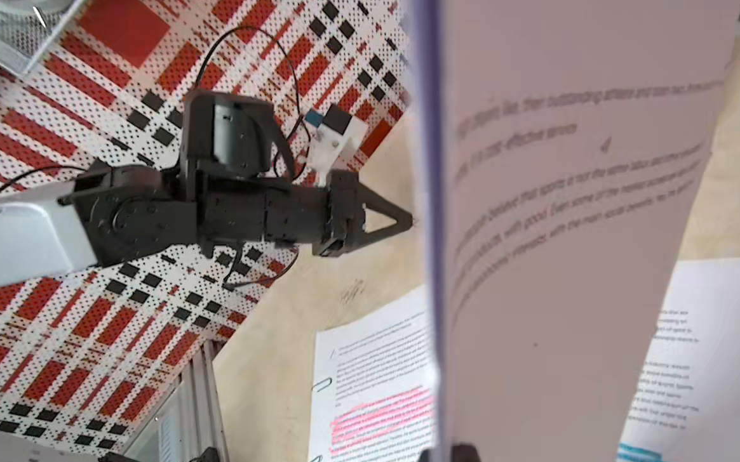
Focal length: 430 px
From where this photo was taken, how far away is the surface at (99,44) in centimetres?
The camera is 60 cm from the surface at (99,44).

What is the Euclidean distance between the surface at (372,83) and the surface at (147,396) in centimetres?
Just about 64 cm.

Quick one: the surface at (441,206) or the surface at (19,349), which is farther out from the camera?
The surface at (19,349), I'd say.

